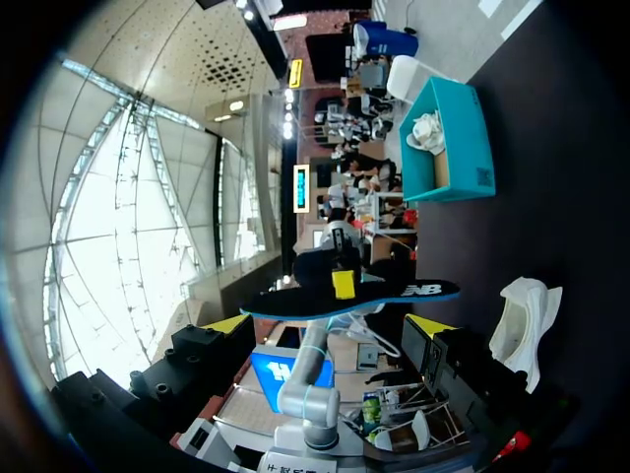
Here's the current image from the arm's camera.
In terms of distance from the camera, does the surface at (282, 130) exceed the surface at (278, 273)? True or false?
False.

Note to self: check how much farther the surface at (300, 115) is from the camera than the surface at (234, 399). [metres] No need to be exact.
Approximately 3.3 m.

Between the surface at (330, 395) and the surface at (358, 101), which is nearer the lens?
The surface at (330, 395).

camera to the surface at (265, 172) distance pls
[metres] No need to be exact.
Approximately 6.0 m.

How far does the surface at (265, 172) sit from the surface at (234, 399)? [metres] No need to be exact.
Approximately 5.9 m.

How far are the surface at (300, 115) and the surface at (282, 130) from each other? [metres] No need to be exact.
Approximately 0.8 m.

